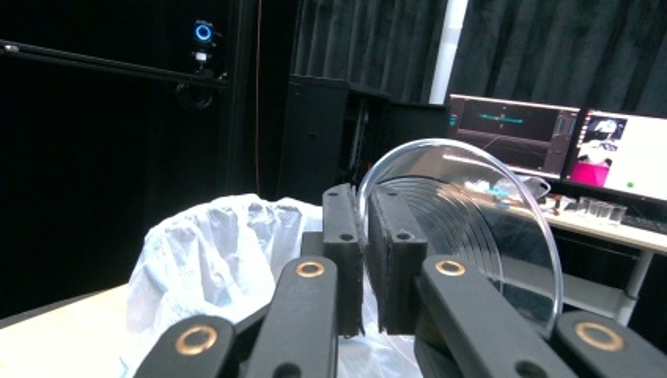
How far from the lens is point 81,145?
1159 mm

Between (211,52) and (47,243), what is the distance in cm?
95.9

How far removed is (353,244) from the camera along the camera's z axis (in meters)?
0.08

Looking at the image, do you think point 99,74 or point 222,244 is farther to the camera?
point 99,74

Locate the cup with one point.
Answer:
(474, 221)

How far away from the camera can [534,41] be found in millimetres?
1792

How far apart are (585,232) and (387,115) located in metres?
1.20

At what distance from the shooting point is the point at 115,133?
4.077 feet

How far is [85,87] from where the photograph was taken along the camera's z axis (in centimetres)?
113.1

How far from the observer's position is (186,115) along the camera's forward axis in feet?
4.81

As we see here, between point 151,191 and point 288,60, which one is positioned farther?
point 288,60

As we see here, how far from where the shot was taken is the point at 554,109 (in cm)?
162.8

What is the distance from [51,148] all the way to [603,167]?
7.211 feet

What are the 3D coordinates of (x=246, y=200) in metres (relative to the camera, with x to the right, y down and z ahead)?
(-0.092, 0.011, 0.364)

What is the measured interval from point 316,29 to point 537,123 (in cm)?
143.7

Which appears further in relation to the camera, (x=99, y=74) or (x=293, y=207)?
(x=99, y=74)

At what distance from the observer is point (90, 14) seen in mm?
1110

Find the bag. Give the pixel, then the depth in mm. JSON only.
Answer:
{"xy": [221, 243], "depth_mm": 346}

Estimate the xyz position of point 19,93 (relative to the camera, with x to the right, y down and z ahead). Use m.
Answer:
(-0.921, -0.284, 1.000)
